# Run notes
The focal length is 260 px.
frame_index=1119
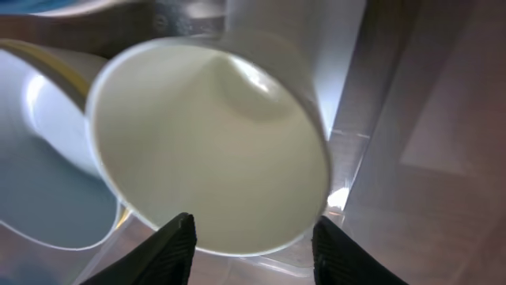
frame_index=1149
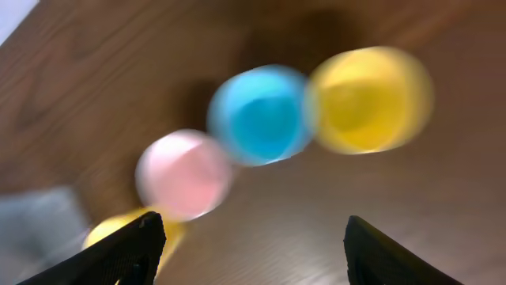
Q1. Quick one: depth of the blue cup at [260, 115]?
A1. I'd say 0.22 m.

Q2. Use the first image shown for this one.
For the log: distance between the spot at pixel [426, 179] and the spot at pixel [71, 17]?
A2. I get 0.25 m.

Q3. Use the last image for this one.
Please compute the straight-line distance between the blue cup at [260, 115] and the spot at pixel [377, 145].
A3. It's about 0.10 m.

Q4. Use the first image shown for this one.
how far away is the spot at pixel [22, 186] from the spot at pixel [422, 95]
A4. About 0.26 m, straight-line.

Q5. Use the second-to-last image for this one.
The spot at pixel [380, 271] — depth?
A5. 0.06 m from the camera.

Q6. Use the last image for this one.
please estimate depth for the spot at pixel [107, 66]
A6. Around 0.33 m.

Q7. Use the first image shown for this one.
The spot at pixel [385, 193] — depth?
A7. The camera is 0.16 m from the spot at pixel [385, 193].

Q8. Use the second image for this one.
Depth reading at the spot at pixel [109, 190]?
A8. Depth: 0.34 m.

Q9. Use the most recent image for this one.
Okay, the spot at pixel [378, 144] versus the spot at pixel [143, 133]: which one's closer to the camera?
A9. The spot at pixel [378, 144] sits closer.

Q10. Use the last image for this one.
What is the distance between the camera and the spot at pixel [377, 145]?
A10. Depth: 0.19 m.

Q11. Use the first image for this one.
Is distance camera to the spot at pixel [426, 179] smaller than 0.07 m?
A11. Nope.

